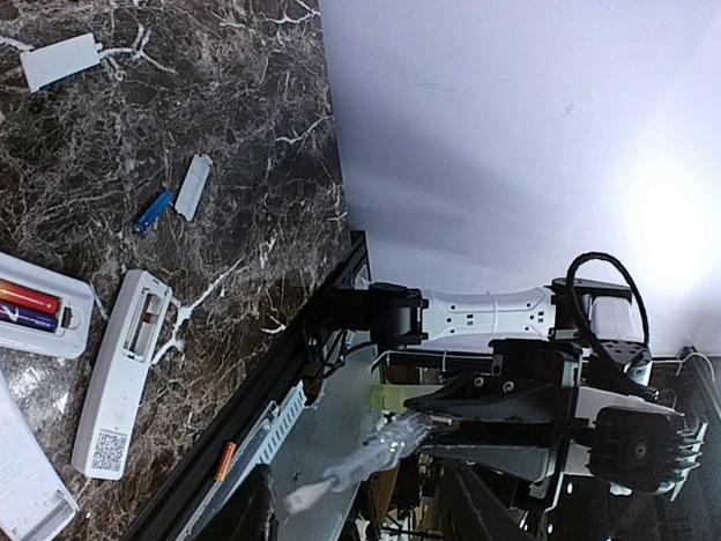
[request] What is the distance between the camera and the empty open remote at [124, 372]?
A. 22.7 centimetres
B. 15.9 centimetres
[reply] A
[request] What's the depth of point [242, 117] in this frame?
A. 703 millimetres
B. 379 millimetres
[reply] B
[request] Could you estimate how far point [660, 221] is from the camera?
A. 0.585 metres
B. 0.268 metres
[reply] A
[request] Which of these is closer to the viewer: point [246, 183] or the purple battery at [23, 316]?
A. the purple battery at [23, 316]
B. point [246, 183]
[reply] A
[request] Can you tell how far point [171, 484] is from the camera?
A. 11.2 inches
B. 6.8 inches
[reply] A
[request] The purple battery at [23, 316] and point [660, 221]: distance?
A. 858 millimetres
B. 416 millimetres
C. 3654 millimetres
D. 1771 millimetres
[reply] A
